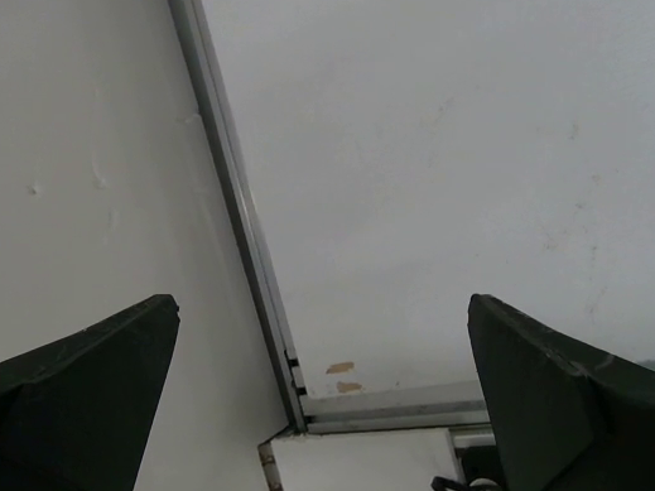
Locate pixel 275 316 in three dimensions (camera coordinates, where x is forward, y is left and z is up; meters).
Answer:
(0.507, 0.053, -0.073)

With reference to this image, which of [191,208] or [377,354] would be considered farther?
[191,208]

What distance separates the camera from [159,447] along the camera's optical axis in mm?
425

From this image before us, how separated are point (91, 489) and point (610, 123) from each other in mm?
335

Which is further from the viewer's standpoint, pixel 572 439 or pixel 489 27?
pixel 489 27

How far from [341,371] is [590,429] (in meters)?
0.380

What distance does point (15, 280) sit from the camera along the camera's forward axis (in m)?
0.365

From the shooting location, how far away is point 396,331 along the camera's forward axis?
0.411 metres

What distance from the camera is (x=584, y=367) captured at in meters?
0.085

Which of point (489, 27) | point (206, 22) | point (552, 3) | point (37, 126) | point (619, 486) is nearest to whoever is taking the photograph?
point (619, 486)

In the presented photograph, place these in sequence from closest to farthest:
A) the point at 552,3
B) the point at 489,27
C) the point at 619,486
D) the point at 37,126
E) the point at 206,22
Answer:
the point at 619,486, the point at 552,3, the point at 489,27, the point at 37,126, the point at 206,22

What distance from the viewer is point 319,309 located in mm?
452

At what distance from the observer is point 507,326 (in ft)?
0.375

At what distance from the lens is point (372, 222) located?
1.352 feet

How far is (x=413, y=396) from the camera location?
1.350 ft

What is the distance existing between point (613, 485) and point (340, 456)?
0.417m

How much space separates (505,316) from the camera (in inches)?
4.64

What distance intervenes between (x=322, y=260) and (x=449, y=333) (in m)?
0.129

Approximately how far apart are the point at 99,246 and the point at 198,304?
0.381 ft

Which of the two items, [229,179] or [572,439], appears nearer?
[572,439]

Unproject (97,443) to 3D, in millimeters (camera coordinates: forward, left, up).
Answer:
(103, 48, -42)

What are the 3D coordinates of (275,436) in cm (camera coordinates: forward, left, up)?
(52.0, 5.5, -20.2)

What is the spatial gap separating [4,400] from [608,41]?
0.351 m
